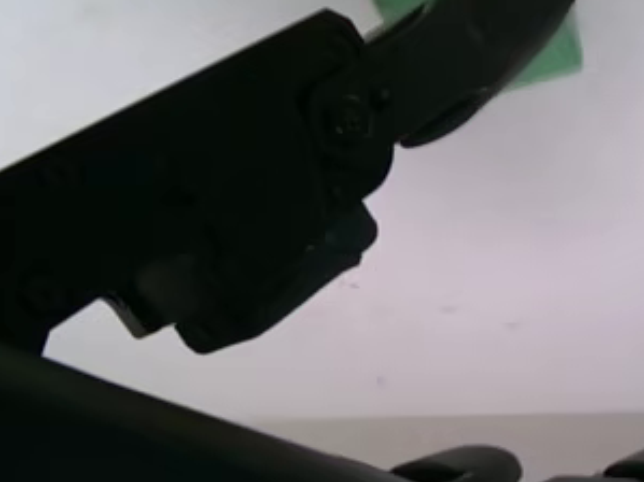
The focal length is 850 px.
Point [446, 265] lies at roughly 0.480 m from the camera.
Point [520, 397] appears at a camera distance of 0.690 m.
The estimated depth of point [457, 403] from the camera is 0.697 m.
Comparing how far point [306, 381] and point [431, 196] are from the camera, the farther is point [306, 381].
